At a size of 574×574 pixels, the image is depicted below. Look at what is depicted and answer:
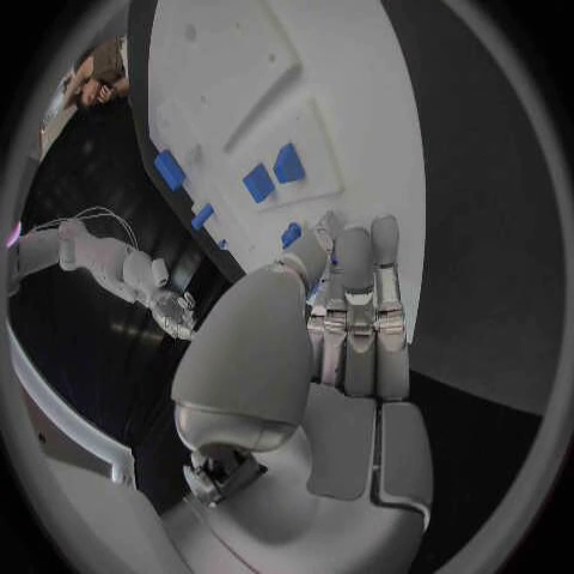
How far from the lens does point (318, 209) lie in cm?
12.5

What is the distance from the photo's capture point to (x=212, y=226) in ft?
0.94

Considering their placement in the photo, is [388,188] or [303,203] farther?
[303,203]

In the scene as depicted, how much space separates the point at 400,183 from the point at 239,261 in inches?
13.69

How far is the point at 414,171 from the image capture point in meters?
0.06

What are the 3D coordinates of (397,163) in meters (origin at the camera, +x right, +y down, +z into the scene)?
(0.059, -0.053, 0.065)

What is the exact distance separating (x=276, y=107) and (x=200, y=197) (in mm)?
236

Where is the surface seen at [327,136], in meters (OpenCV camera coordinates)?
(0.023, -0.071, 0.079)

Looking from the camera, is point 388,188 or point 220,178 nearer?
point 388,188

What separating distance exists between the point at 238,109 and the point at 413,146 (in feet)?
0.39

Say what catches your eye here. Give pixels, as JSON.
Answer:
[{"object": "board", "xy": [359, 108]}]

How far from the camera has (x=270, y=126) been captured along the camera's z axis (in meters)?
0.09

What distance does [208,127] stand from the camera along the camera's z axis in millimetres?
122

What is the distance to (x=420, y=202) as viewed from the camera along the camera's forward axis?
69 millimetres

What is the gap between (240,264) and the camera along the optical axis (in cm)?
38.1

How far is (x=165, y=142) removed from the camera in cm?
18.7

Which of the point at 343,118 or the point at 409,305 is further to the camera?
the point at 409,305

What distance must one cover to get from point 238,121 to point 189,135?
0.352 ft
